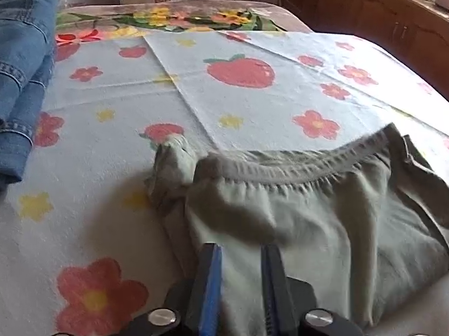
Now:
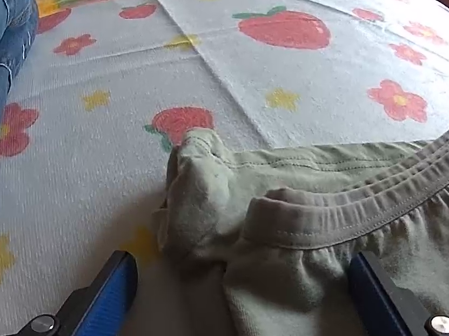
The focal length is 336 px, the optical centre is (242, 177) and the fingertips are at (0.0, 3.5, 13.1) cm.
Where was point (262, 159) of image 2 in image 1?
[212, 151]
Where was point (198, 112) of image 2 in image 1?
[174, 127]
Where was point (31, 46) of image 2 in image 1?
[53, 70]
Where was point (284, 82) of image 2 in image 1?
[233, 110]
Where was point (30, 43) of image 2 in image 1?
[53, 69]
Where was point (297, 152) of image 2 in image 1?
[235, 152]
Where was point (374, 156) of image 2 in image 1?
[287, 158]
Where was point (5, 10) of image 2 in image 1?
[45, 44]
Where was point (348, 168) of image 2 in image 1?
[267, 164]
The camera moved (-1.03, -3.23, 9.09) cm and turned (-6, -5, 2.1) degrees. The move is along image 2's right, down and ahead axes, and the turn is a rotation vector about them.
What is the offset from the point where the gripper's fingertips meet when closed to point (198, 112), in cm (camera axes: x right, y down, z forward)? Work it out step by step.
Match in image 1: (174, 127)
Lens distortion: small
With the camera's turn undone = (174, 127) rotated by (6, 5, -2.1) degrees = (201, 93)
Shift in y = 93 - 112 = -19 px
Pixels from centre = 93 - 177 = -84 px
Depth = (focal length * move down - pixels from centre * move ahead) / shift = (336 * (-3.23) - (-84) * 9.09) / (-19) = (-1085.28 - (-763.56)) / (-19) = -321.72 / (-19) = 16.9 cm
Right of the camera = (x - centre x) * depth / focal length = (198 - 242) * 16.9 / 336 = -2.2 cm
Down from the camera = (y - centre y) * depth / focal length = (112 - 177) * 16.9 / 336 = -3.3 cm
From the fingertips = (right, down, depth) - fingertips = (-2.2, -3.3, 16.9) - (0.0, 3.5, 13.1) = (-2.2, -6.8, 3.8) cm
If I closed now, would that point be between the fingertips? no
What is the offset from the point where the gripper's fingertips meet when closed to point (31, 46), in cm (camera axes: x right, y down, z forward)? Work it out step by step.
Match in image 1: (53, 70)
Lens distortion: too large to triangulate
Estimated depth ~ 21.2 cm
Right of the camera ~ -16.7 cm
Down from the camera ~ -10.4 cm
From the fingertips = (right, down, depth) - fingertips = (-16.7, -10.4, 21.2) - (0.0, 3.5, 13.1) = (-16.7, -13.9, 8.1) cm
If I closed now, would that point be between the fingertips? no
